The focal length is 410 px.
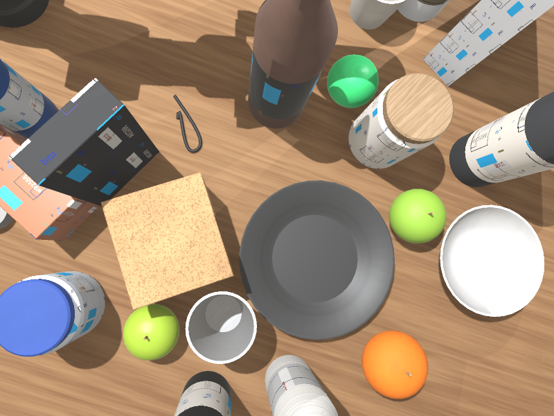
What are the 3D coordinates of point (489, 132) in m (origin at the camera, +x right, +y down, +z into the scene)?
(0.253, -0.089, 0.487)

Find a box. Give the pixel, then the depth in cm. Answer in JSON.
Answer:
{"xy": [86, 147], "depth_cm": 36.4}

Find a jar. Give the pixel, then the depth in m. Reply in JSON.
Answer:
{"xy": [49, 312], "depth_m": 0.399}

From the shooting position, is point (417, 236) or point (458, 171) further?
point (458, 171)

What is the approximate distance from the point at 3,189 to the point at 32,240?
0.090 metres

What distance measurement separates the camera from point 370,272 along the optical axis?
0.534 metres

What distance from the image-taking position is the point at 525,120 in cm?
42.5

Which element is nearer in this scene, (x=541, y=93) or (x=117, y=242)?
(x=117, y=242)

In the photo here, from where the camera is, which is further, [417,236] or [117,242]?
[417,236]

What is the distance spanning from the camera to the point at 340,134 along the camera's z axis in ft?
1.839

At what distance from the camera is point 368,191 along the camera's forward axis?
1.826 feet

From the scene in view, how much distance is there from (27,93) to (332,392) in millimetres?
503

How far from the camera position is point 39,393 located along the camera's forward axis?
0.488 meters

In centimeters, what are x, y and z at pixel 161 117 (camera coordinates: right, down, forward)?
(-15.2, -11.9, 53.7)

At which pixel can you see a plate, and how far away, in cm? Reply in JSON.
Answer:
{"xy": [316, 260], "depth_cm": 53.5}

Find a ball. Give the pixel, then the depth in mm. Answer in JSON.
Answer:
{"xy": [352, 81], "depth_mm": 503}

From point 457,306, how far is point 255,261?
0.922 feet

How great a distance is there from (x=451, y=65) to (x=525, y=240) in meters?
0.255

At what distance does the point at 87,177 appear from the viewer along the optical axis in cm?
41.3

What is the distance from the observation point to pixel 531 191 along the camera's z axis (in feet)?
1.910

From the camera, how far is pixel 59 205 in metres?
0.442
